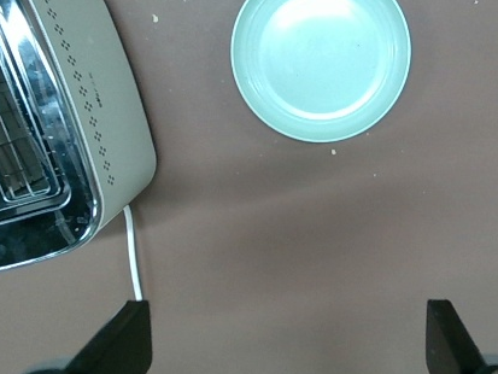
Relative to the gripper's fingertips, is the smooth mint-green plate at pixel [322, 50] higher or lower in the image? higher
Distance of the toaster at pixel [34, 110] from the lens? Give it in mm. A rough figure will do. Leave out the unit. 354
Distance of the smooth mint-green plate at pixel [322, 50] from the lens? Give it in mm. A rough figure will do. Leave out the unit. 533
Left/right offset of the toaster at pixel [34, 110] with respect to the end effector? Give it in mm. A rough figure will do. left 208
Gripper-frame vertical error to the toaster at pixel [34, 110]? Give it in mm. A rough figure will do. up 63
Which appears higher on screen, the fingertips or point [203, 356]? the fingertips
